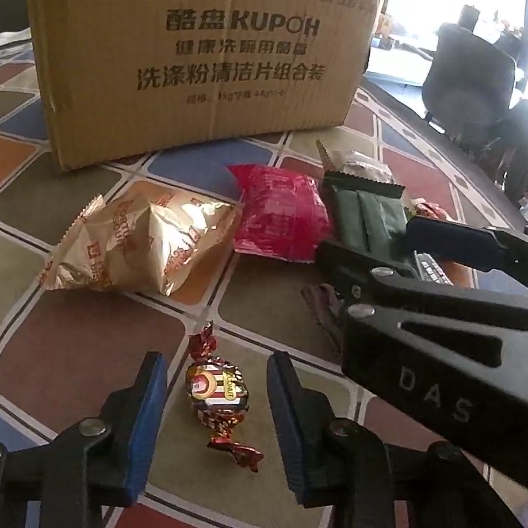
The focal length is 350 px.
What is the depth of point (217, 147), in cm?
23.5
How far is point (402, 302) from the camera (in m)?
0.090
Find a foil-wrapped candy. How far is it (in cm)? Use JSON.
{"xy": [218, 393], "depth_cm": 11.7}
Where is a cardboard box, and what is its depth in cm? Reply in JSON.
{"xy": [173, 29], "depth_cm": 15.4}
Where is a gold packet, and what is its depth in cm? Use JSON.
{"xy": [132, 242], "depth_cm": 13.2}
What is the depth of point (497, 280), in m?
0.189
